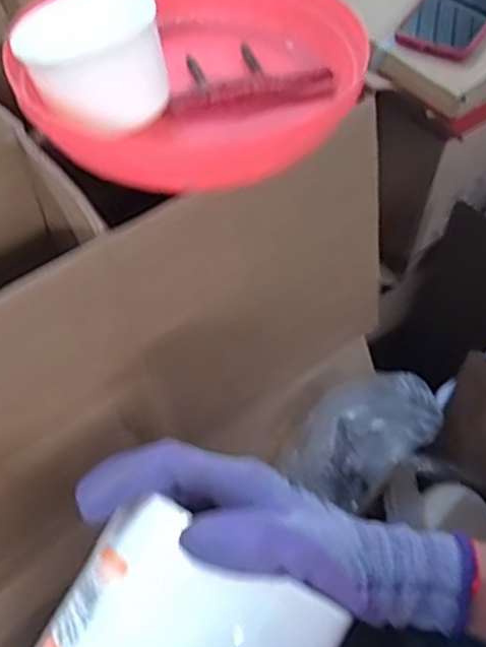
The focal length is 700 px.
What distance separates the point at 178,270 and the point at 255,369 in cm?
16.4

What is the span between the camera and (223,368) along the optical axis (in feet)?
1.805

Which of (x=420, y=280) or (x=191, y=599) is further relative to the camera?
(x=420, y=280)

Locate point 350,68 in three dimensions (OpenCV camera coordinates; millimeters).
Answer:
(73, -173, 467)

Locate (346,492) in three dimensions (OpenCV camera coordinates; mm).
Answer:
(105, 170, 712)

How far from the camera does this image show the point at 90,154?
43.8cm

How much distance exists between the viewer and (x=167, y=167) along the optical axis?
0.446 metres

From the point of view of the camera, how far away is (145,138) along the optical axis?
0.449 metres

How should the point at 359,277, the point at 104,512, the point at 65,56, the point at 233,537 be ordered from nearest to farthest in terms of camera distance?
the point at 233,537 → the point at 104,512 → the point at 65,56 → the point at 359,277

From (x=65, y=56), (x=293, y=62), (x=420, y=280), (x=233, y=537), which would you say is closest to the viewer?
(x=233, y=537)

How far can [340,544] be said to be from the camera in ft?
1.077

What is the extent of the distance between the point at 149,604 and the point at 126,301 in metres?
0.185

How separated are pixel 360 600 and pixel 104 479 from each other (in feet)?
0.437

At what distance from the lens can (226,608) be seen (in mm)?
307

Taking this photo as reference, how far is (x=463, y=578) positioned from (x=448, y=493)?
1.327 feet

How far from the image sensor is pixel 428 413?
0.616 meters

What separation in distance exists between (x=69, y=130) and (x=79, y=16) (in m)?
0.068

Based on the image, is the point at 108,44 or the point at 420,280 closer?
the point at 108,44

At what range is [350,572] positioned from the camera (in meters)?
0.326

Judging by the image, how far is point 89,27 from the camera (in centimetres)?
42.7

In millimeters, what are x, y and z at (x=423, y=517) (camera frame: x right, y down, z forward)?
(180, 193, 698)

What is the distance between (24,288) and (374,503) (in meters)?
0.448

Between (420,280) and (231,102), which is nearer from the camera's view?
(231,102)
